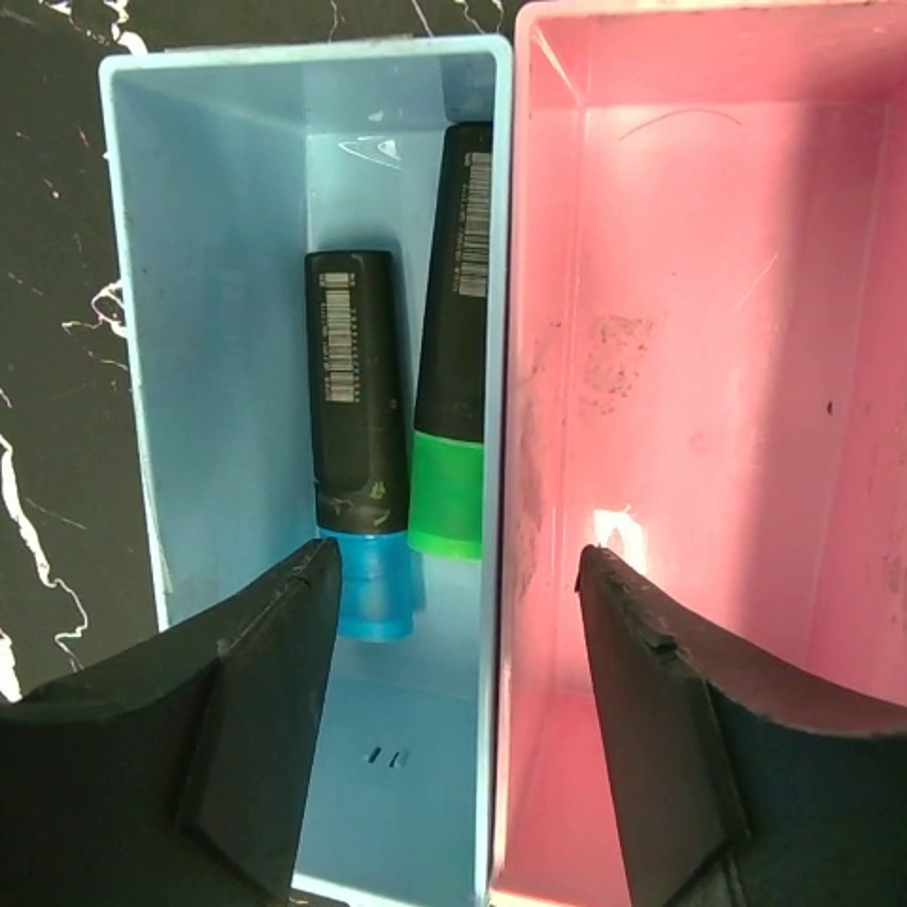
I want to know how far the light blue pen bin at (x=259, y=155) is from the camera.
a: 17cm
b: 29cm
a
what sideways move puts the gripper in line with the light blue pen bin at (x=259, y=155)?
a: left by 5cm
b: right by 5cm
a
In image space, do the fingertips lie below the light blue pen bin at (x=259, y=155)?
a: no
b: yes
b
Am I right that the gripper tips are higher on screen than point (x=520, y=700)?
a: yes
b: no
a
